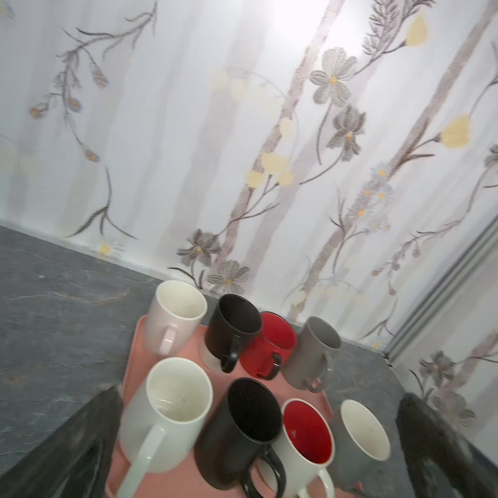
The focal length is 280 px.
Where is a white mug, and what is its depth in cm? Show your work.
Location: (172, 330)
Edge pixels: (148, 310), (196, 328)
Span in pixels = sqrt((196 - 148)**2 + (328 - 310)**2) = 51 px
Actual span ~ 7.4 cm
Distance from the camera = focal length * actual span / span in pixels = 280 * 7.4 / 51 = 40.6 cm
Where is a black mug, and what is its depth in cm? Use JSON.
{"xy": [238, 434], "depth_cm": 31.4}
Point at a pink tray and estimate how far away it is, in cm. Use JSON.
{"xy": [142, 357], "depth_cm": 43.3}
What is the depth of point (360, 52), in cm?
53.7
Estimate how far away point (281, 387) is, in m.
0.53
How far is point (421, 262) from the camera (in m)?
0.80
